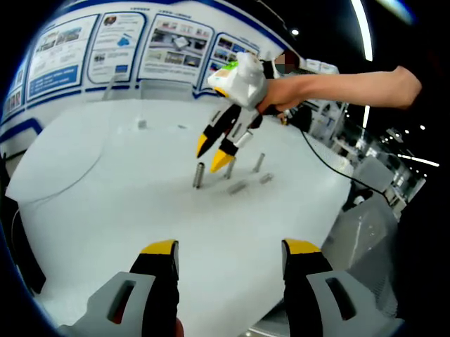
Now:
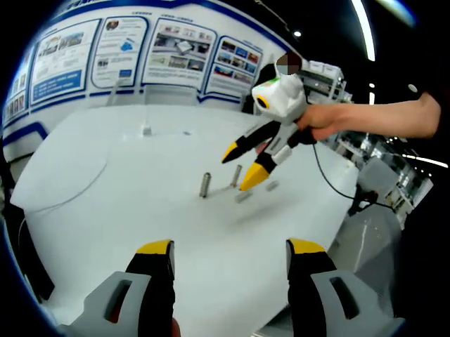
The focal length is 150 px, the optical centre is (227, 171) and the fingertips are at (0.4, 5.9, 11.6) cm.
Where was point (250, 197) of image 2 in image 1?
[243, 189]
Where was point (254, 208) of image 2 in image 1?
[248, 199]
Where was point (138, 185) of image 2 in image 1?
[131, 176]
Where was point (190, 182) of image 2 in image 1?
[182, 173]
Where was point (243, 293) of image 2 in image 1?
[239, 287]
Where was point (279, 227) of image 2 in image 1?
[274, 220]
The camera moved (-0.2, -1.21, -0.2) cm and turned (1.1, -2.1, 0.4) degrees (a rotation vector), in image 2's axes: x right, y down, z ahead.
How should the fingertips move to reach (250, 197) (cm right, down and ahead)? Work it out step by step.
Match in image 1: (243, 189)
Lens distortion: small
Corrected for the turn = (243, 189) rotated by (-1.1, 2.1, -0.4) degrees = (249, 192)
Disparity in y = 192 - 197 = -5 px, too small to triangulate
Depth: about 34.4 cm
Right of the camera = (x - centre x) * depth / focal length = (250 - 227) * 34.4 / 150 = 5.3 cm
Down from the camera = (y - centre y) * depth / focal length = (197 - 171) * 34.4 / 150 = 6.0 cm
From the fingertips = (right, down, depth) - fingertips = (5.3, 6.0, 34.4) - (0.4, 5.9, 11.6) = (4.9, 0.1, 22.8) cm
Is that point where the fingertips would close? no
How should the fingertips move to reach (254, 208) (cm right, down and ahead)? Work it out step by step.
Match in image 1: (248, 199)
Lens distortion: small
Corrected for the turn = (248, 199) rotated by (-1.1, 2.1, -0.4) degrees = (254, 202)
Disparity in y = 202 - 208 = -6 px, too small to triangulate
Depth: about 31.8 cm
Right of the camera: about 5.9 cm
Down from the camera: about 8.0 cm
From the fingertips = (right, down, depth) - fingertips = (5.9, 8.0, 31.8) - (0.4, 5.9, 11.6) = (5.5, 2.1, 20.2) cm
Is that point where the fingertips would close? no
